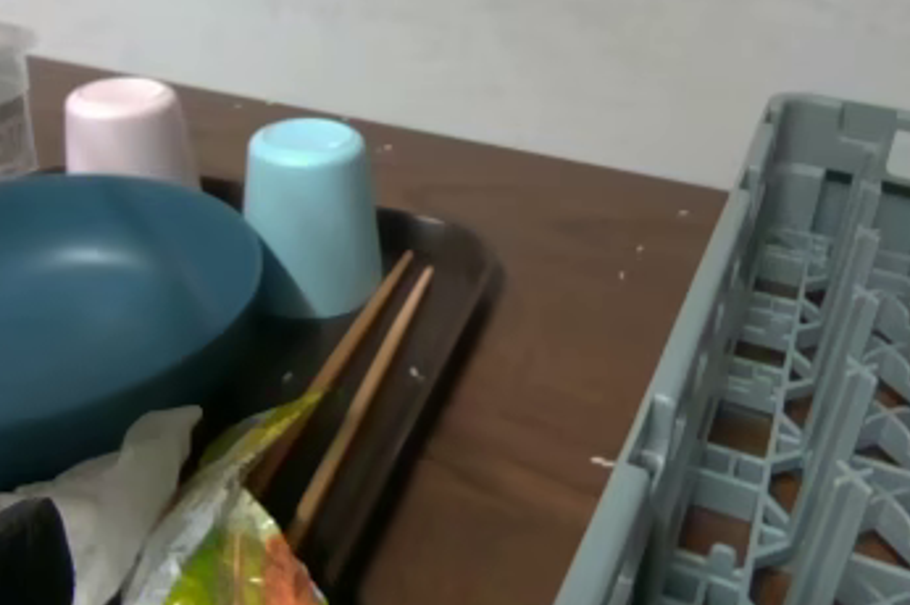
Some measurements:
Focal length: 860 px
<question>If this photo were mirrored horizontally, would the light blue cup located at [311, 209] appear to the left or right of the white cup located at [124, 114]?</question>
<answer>left</answer>
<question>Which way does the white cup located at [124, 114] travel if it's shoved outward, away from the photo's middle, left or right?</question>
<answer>left</answer>
